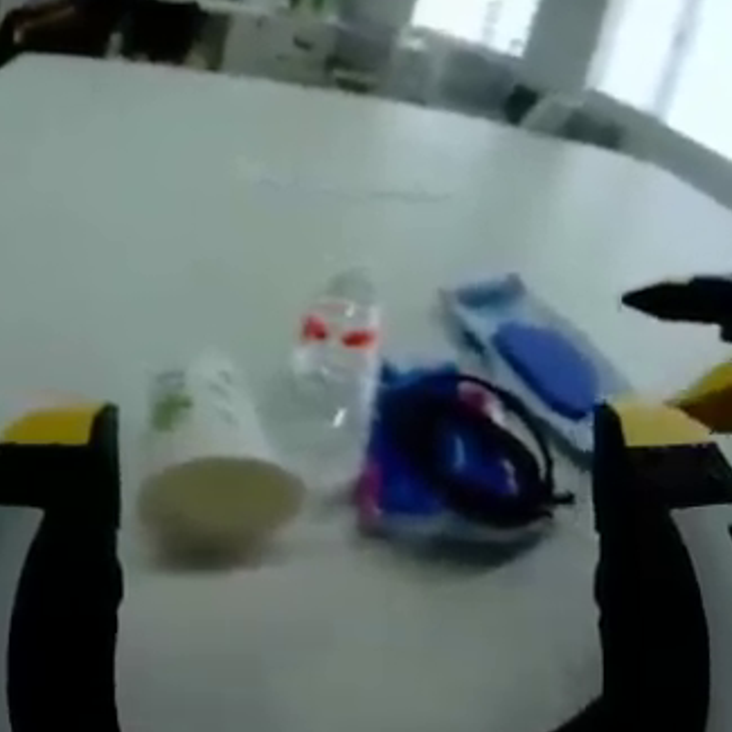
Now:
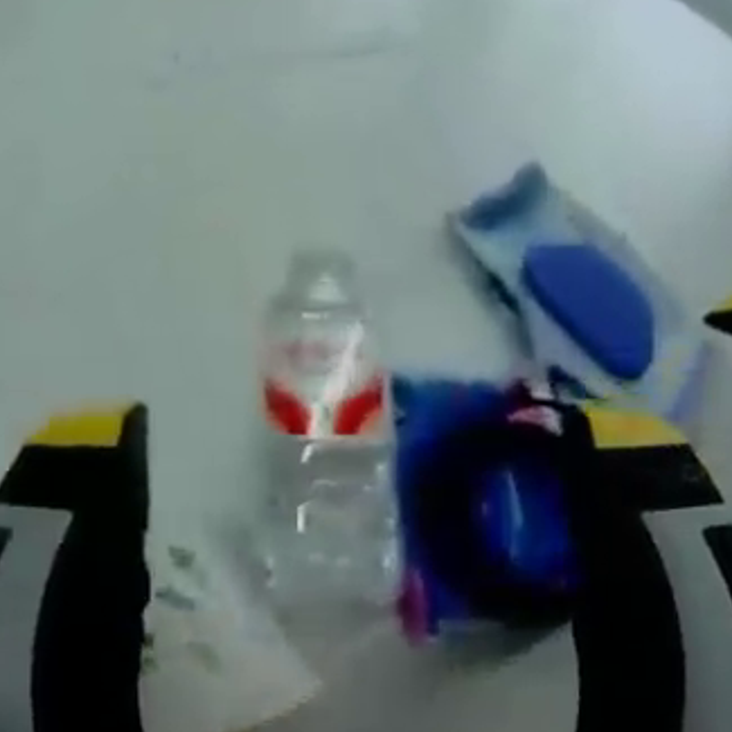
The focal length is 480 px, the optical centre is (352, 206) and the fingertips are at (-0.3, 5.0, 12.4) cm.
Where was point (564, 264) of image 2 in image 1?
[530, 338]
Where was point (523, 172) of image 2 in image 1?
[508, 277]
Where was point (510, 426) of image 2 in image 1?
[463, 400]
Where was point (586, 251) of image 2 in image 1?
[551, 334]
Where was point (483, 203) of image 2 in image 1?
[472, 289]
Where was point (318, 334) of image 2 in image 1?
[335, 318]
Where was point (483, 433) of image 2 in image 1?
[441, 396]
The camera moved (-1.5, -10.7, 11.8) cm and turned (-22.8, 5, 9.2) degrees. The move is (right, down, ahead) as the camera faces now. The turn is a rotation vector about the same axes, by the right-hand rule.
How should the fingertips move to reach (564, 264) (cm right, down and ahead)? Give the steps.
In image 1: (530, 338)
Lens distortion: large, but it has little effect on this depth
Corrected for the turn = (530, 338) rotated by (22.8, -5, -9.2) degrees = (484, 118)
Shift in y = 118 - 264 = -146 px
Pixels from centre = 118 - 206 = -88 px
Depth = (focal length * move down - pixels from centre * move ahead) / shift = (480 * (-10.7) - (-88) * 11.8) / (-146) = (-5136 - (-1038.4)) / (-146) = -4097.6 / (-146) = 28.1 cm
Right of the camera ≈ 13.4 cm
Down from the camera ≈ 3.7 cm
From the fingertips = (right, down, depth) - fingertips = (13.4, 3.7, 28.1) - (-0.3, 5.0, 12.4) = (13.7, -1.3, 15.7) cm
Between the fingers? no
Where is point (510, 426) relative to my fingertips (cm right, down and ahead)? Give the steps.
In image 1: (463, 400)
Lens distortion: large, but it has little effect on this depth
Corrected for the turn = (463, 400) rotated by (22.8, -5, -9.2) degrees = (426, 184)
Shift in y = 184 - 426 = -242 px
Pixels from centre = 184 - 206 = -22 px
Depth = (focal length * move down - pixels from centre * move ahead) / shift = (480 * (-10.7) - (-22) * 11.8) / (-242) = (-5136 - (-259.6)) / (-242) = -4876.4 / (-242) = 20.2 cm
Right of the camera ≈ 7.5 cm
Down from the camera ≈ 10.5 cm
From the fingertips = (right, down, depth) - fingertips = (7.5, 10.5, 20.2) - (-0.3, 5.0, 12.4) = (7.8, 5.5, 7.8) cm
Between the fingers? no
